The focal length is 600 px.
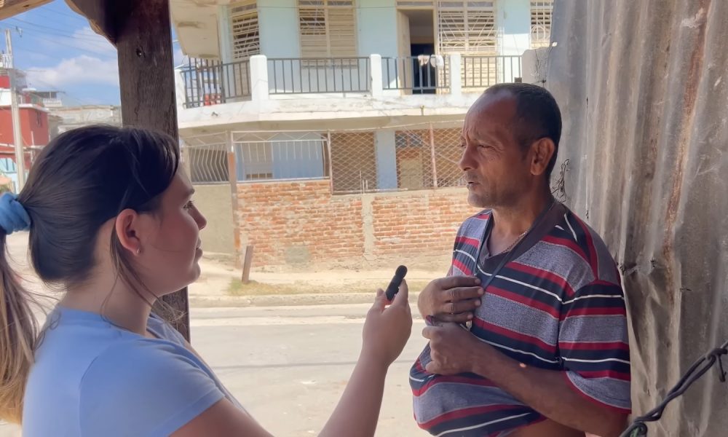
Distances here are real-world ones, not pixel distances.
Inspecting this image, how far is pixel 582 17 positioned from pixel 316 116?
1005 centimetres

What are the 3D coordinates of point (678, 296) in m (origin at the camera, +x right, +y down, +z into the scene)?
(0.60, 0.15, 1.15)

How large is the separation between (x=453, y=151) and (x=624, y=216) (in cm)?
1076

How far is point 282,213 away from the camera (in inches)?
425

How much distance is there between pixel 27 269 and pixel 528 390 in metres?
1.11

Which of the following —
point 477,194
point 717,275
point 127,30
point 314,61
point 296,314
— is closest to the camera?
point 717,275

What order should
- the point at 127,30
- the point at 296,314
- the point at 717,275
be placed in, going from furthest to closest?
the point at 296,314 > the point at 127,30 > the point at 717,275

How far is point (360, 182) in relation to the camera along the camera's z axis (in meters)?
12.8

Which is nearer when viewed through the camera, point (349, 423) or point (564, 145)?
point (349, 423)

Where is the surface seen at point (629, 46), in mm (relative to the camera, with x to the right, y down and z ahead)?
(614, -396, 1396)

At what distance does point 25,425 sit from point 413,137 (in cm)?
1203

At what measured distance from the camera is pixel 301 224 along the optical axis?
1085 cm

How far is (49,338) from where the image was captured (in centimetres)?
109

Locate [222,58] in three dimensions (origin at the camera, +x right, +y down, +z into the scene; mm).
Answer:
(-3094, -3491, 13195)

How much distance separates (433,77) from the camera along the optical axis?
14.3 metres

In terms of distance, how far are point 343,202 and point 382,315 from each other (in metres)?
9.50

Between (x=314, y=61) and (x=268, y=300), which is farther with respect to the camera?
(x=314, y=61)

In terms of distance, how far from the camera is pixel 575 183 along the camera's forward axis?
2.15 meters

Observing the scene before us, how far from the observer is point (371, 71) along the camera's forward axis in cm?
1215

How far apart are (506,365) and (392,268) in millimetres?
9680

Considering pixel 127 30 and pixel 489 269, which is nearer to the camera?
pixel 489 269

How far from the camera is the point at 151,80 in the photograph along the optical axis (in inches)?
78.4

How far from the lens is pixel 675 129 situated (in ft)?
3.89
